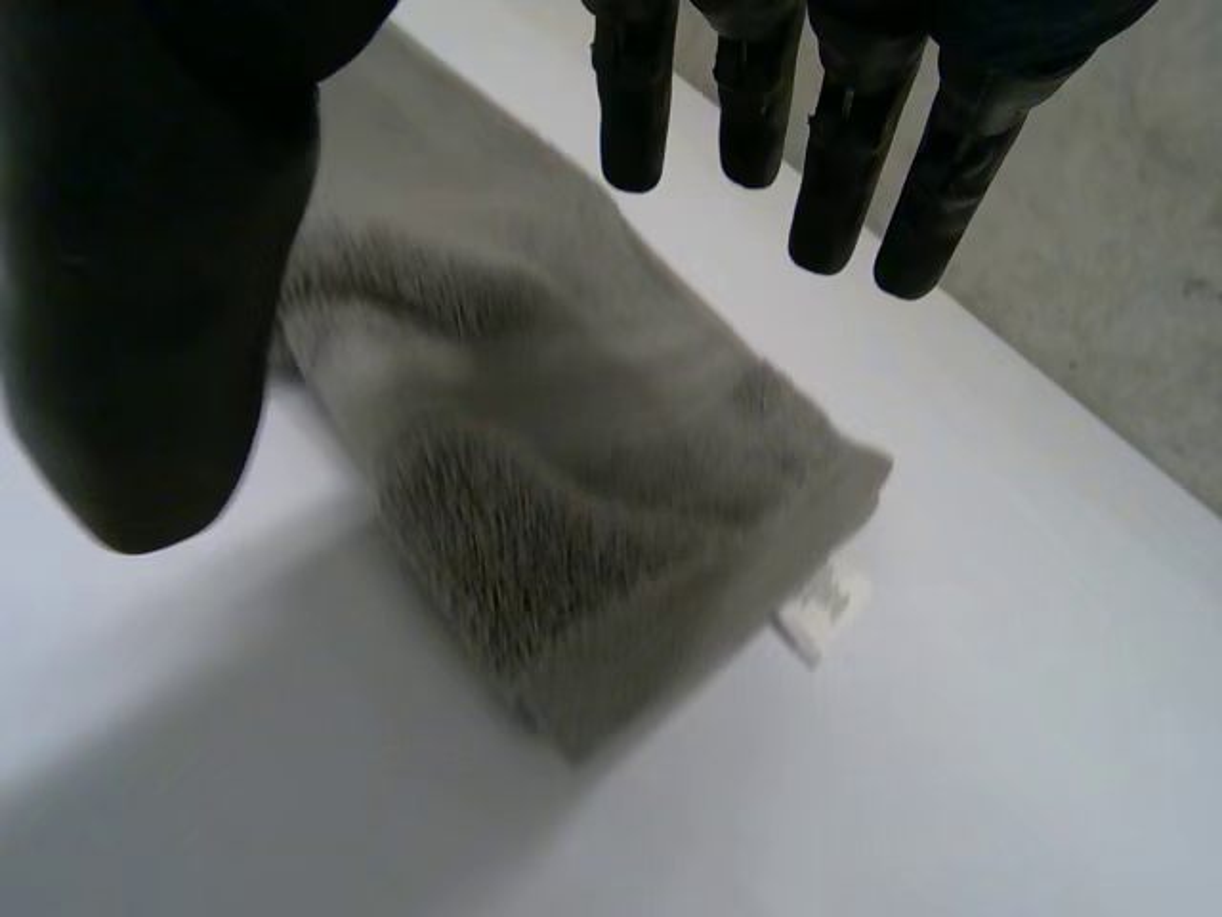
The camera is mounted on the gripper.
Query: How wide does the hand have to open to take the white label at (833, 597)?
Result: 2.1 centimeters
